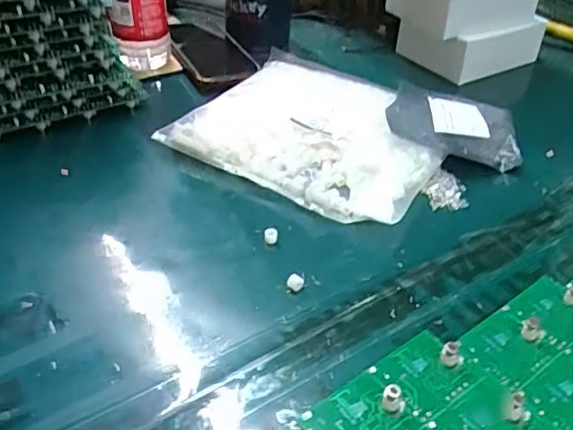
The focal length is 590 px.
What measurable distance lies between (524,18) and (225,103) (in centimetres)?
38.7

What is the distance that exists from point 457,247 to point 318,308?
0.129 m

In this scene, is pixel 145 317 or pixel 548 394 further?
pixel 145 317

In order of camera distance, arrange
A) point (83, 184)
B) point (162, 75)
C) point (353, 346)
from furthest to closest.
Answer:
1. point (162, 75)
2. point (83, 184)
3. point (353, 346)

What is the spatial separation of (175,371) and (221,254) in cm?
11.3

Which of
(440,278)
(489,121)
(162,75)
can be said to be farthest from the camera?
(162,75)

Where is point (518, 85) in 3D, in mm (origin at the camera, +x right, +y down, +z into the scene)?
(300, -168, 756)

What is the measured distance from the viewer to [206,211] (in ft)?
1.577

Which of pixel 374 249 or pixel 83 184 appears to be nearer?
pixel 374 249

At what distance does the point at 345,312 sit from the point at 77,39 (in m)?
0.366

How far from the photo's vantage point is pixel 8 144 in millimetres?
540

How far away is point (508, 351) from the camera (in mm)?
363

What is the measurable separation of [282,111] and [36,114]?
9.19 inches

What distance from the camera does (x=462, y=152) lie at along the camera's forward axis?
0.538 meters

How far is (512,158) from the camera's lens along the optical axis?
1.799 ft

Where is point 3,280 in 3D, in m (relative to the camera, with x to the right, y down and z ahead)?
(-0.194, 0.045, 0.400)

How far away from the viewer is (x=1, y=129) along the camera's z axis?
53.6 cm

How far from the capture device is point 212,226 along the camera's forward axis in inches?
18.33

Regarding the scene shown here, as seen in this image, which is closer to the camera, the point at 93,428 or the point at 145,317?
the point at 93,428

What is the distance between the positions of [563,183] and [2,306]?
468 millimetres

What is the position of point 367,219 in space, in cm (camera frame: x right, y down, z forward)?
(6.5, 0.4, 47.1)

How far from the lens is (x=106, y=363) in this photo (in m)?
0.355

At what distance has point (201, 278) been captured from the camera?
0.418 meters
